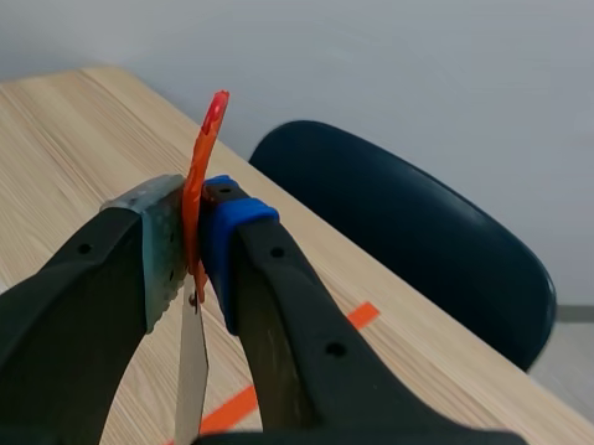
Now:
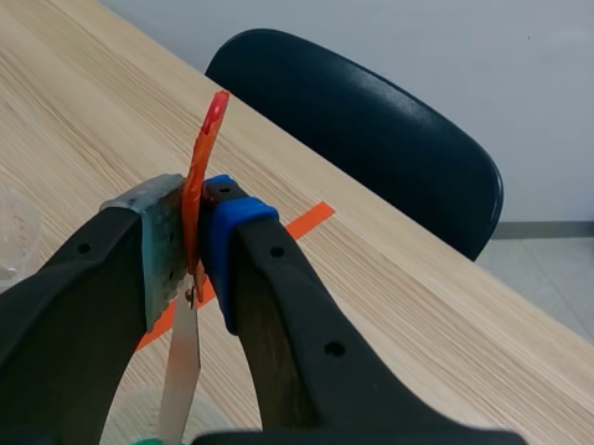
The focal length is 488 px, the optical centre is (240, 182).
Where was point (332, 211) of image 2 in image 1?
[378, 312]
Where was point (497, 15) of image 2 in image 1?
[536, 99]
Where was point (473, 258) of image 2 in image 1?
[525, 368]
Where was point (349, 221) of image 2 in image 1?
[394, 323]
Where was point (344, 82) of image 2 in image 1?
[386, 175]
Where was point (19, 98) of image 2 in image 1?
[71, 185]
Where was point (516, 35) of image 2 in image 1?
[556, 118]
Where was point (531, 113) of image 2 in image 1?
[574, 194]
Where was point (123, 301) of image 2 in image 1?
on the gripper
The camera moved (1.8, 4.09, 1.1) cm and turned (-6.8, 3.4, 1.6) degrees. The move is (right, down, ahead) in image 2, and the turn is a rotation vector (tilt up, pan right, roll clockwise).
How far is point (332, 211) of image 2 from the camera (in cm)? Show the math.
Match in image 1: (378, 312)
Lens distortion: small
Without the rotation = (378, 312) rotated by (6.8, -3.4, -1.6) degrees = (347, 247)
Shift in y = 247 - 211 = 36 px
Pixels from centre = 247 - 182 = 65 px
Depth = (focal length * move down - pixels from centre * move ahead) / shift = (488 * 4.09 - 65 * 1.1) / 36 = (1995.92 - 71.5) / 36 = 1924.42 / 36 = 53.5 cm
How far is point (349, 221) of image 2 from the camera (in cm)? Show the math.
Match in image 1: (394, 323)
Lens distortion: small
Without the rotation = (394, 323) rotated by (6.8, -3.4, -1.6) degrees = (362, 257)
Shift in y = 257 - 221 = 36 px
Pixels from centre = 257 - 182 = 75 px
Depth = (focal length * move down - pixels from centre * move ahead) / shift = (488 * 4.09 - 75 * 1.1) / 36 = (1995.92 - 82.5) / 36 = 1913.42 / 36 = 53.2 cm
